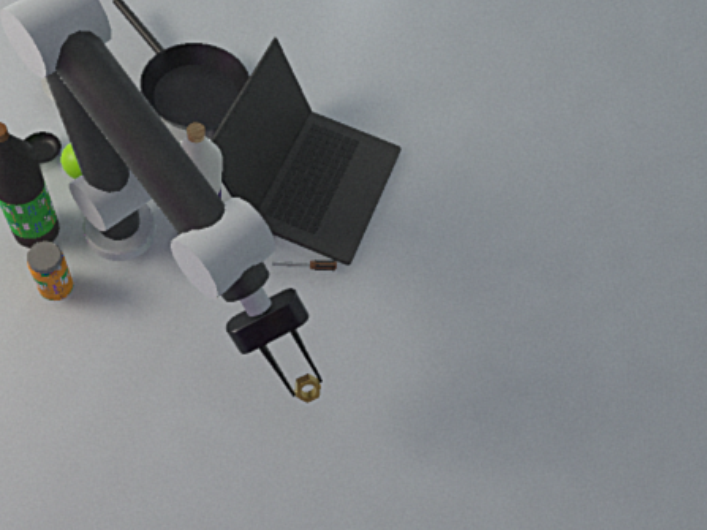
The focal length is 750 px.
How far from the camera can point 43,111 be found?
1.567 metres

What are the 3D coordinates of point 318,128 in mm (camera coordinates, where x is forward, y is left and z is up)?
(1650, 77, 299)

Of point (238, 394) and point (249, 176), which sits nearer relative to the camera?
point (238, 394)

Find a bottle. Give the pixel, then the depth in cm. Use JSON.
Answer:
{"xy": [19, 187], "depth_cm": 124.0}

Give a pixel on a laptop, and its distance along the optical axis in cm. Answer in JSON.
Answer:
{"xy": [301, 163], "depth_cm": 159.7}

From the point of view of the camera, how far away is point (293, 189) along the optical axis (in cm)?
156.2

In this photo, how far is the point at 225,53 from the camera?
1.672 metres

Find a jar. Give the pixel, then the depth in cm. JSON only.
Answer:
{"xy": [49, 271], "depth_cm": 127.4}

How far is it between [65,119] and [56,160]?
400 millimetres

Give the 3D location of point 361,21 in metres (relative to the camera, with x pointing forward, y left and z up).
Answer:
(1.845, -0.019, 0.598)

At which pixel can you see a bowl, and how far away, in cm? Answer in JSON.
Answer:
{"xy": [45, 146], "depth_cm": 152.2}

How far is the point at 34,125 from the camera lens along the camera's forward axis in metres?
1.546

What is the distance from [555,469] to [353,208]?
2.085 feet

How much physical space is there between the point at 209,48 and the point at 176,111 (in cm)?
17.4

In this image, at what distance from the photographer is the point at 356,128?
5.475 feet

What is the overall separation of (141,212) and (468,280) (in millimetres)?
669

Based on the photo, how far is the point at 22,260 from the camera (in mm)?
1399

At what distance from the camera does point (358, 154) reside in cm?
163.4

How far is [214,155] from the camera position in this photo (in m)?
1.277
